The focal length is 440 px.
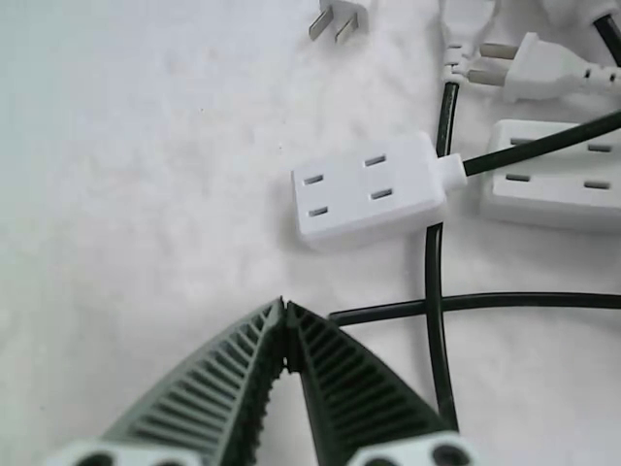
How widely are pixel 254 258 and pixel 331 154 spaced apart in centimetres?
4.4

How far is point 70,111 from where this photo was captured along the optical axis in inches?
6.88

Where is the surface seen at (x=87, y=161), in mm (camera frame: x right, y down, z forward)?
(-81, -25, 169)

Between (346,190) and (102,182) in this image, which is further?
(102,182)

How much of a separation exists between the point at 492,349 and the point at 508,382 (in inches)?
0.40

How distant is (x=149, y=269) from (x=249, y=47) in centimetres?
9.0

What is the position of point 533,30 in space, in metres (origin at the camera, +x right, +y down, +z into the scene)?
(0.078, -0.066, 0.149)

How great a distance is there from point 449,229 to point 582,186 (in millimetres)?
38

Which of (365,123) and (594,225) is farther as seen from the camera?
(365,123)

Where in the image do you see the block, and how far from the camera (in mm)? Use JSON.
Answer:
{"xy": [367, 186], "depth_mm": 136}

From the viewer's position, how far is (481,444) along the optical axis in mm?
126

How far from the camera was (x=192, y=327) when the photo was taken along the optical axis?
148 mm

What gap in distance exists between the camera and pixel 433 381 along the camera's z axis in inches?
5.18

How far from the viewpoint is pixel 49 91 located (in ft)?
0.585

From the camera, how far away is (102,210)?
16.3 centimetres

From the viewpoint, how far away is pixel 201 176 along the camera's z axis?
0.159 m

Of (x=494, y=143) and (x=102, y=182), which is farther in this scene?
(x=102, y=182)

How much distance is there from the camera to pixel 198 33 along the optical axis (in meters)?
0.171
